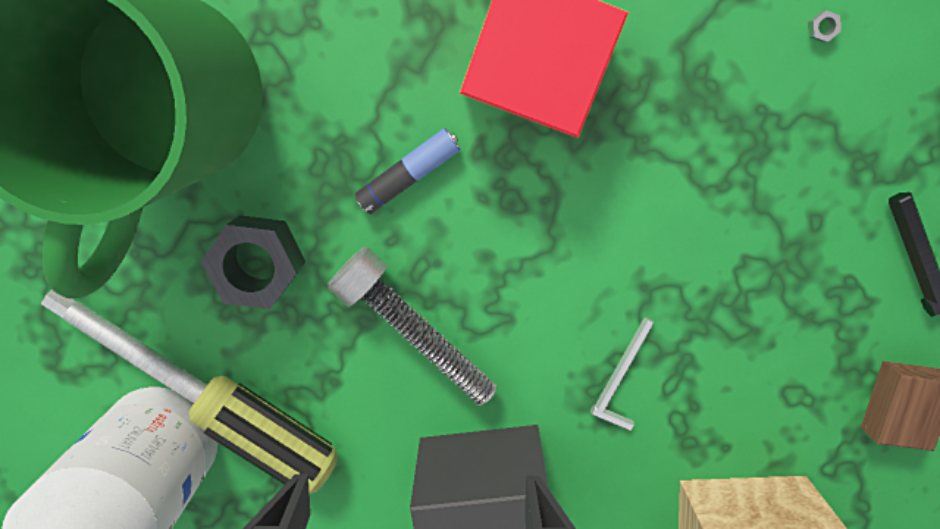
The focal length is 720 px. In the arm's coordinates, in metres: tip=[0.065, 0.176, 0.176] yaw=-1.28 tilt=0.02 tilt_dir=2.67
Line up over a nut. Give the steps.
Nut: pixel (240, 281)
Where the gripper would land: (445, 283)
Gap right in the picture ≈ -0.082 m
Gap up in the picture ≈ 0.003 m
Picture right, in the arm's axes = (cos(yaw), sin(yaw)) = (cos(-1.28), sin(-1.28)) = (0.287, -0.958)
Picture up, in the arm's axes = (-sin(yaw), cos(yaw)) = (0.958, 0.287)
Move = gap right × picture right + gap up × picture up = -0.082 × (0.287, -0.958) + 0.003 × (0.958, 0.287) = (-0.021, 0.079) m
New position = tip + move = (0.065, 0.176) + (-0.021, 0.079) = (0.044, 0.255) m
Distance to move = √((-0.021)² + 0.079²) = 0.082 m
Lined up to begin with (within 0.02 m)? 0.082 ≥ 0.02, so no
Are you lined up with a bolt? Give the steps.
Bolt: pixel (407, 322)
Where the gripper would land: (445, 283)
Gap right in the picture ≈ -0.015 m
Gap up in the picture ≈ -0.012 m
Picture right, in the arm's axes = (cos(yaw), sin(yaw)) = (cos(-1.28), sin(-1.28)) = (0.287, -0.958)
Picture up, in the arm's axes = (-sin(yaw), cos(yaw)) = (0.958, 0.287)
Move = gap right × picture right + gap up × picture up = -0.015 × (0.287, -0.958) + (-0.012) × (0.958, 0.287) = (-0.016, 0.011) m
New position = tip + move = (0.065, 0.176) + (-0.016, 0.011) = (0.049, 0.187) m
Distance to move = √((-0.016)² + 0.011²) = 0.019 m
Lined up (within 0.02 m)? 0.019 < 0.02, so yes
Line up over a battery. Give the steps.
Battery: pixel (407, 171)
Where the gripper would land: (445, 283)
Gap right in the picture ≈ -0.014 m
Gap up in the picture ≈ 0.048 m
Picture right, in the arm's axes = (cos(yaw), sin(yaw)) = (cos(-1.28), sin(-1.28)) = (0.287, -0.958)
Picture up, in the arm's axes = (-sin(yaw), cos(yaw)) = (0.958, 0.287)
Move = gap right × picture right + gap up × picture up = -0.014 × (0.287, -0.958) + 0.048 × (0.958, 0.287) = (0.042, 0.027) m
New position = tip + move = (0.065, 0.176) + (0.042, 0.027) = (0.107, 0.203) m
Distance to move = √(0.042² + 0.027²) = 0.050 m
Lined up to begin with (within 0.02 m)? 0.050 ≥ 0.02, so no
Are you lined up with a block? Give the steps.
Block: pixel (475, 478)
Where the gripper would land: (445, 283)
Gap right in the picture ≈ 0.013 m
Gap up in the picture ≈ -0.069 m
Picture right, in the arm's axes = (cos(yaw), sin(yaw)) = (cos(-1.28), sin(-1.28)) = (0.287, -0.958)
Picture up, in the arm's axes = (-sin(yaw), cos(yaw)) = (0.958, 0.287)
Move = gap right × picture right + gap up × picture up = 0.013 × (0.287, -0.958) + (-0.069) × (0.958, 0.287) = (-0.062, -0.032) m
New position = tip + move = (0.065, 0.176) + (-0.062, -0.032) = (0.003, 0.144) m
Distance to move = √((-0.062)² + (-0.032)²) = 0.070 m
Lined up (within 0.02 m)? 0.070 ≥ 0.02, so no
